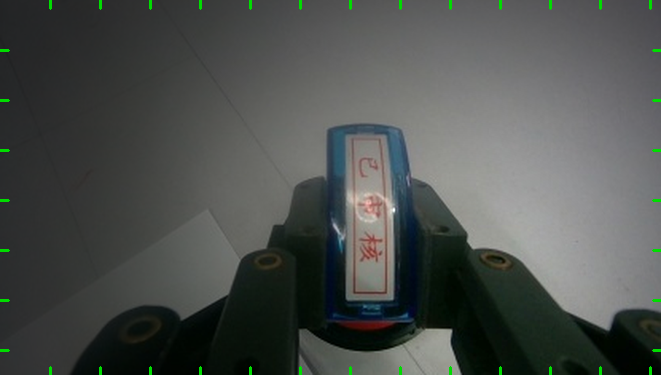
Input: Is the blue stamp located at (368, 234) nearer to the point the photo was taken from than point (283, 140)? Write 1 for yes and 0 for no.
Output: 1
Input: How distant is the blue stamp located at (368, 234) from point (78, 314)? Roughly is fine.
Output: ~0.13 meters
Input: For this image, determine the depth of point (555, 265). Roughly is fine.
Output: ~0.14 meters
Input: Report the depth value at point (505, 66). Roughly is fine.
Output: ~0.19 meters
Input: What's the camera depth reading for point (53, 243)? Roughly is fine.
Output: ~0.16 meters
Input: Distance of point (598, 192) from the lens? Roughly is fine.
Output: ~0.16 meters
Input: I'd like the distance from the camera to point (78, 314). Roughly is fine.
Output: ~0.14 meters
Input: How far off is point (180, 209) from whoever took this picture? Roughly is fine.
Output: ~0.16 meters
